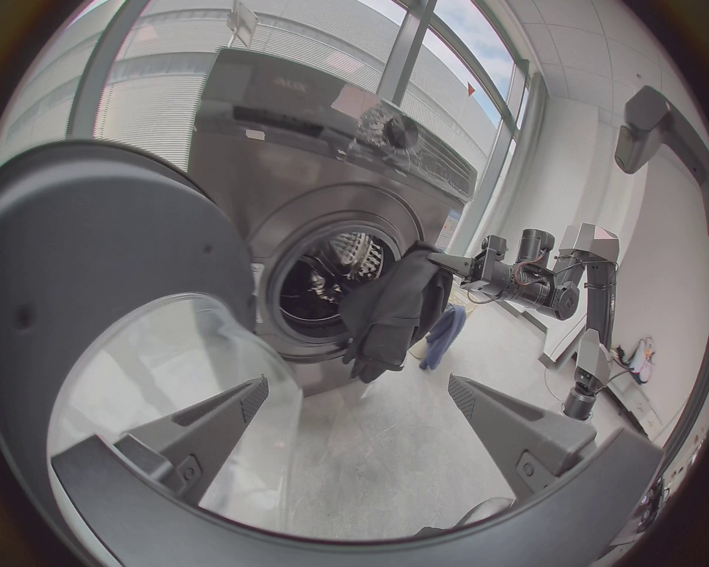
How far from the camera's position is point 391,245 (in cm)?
40.7

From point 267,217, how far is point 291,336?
0.891ft

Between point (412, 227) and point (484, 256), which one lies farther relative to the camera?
point (412, 227)

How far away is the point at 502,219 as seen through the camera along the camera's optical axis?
1.75 metres

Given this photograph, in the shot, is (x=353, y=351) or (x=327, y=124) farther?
(x=353, y=351)

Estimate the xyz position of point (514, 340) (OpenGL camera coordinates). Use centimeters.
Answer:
(151.7, -54.9, -144.8)

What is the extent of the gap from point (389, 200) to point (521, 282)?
269 millimetres

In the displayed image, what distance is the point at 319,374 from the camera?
0.56m

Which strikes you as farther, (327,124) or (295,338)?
(295,338)

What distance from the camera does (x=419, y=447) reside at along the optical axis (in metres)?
0.54

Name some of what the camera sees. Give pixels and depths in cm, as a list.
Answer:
- blue cloth [443, 332]: 78.6 cm

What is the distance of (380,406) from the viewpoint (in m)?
0.67

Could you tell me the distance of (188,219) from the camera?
0.09m

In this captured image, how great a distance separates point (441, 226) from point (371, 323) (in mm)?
313

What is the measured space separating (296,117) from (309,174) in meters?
0.08

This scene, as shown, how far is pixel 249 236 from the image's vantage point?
0.858 ft

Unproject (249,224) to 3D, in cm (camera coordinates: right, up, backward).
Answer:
(-15.2, 8.4, -25.1)

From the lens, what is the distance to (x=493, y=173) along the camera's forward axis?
1555 mm
